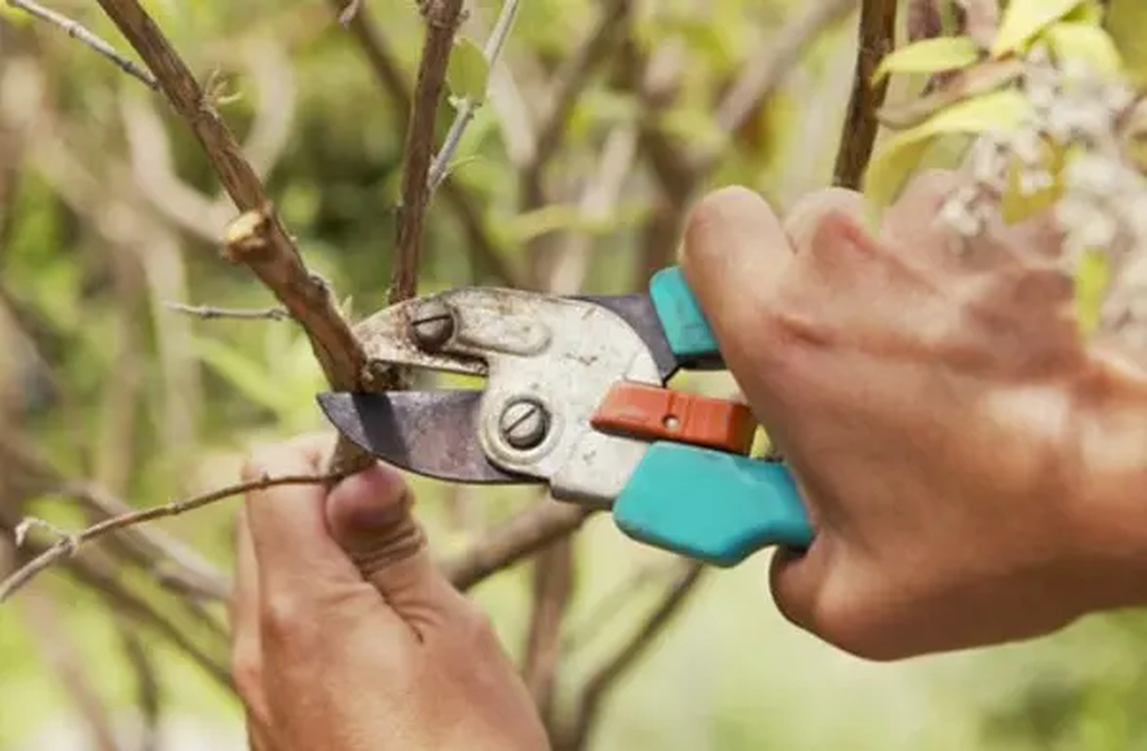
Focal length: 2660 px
To pick up the curved cutting blade at (419, 432), how wide is it across in mm? No need to be exact.
19 mm
Can you tell how far the teal rubber grip at (712, 505) is from the camera in mm? No need to be exact.
583 mm
Looking at the picture, what's the actual width of the teal rubber grip at (712, 505) in mm? No need to be exact.
24 mm
Measure the width of the orange locking latch from the image. I need it in mm. No need to be exact.
11 mm
Check the length of the orange locking latch. I need it in mm. No need to be exact.
36 mm
Estimate the actual length of the curved cutting blade at (419, 432). I need it in mm. No need to be exact.
55 mm
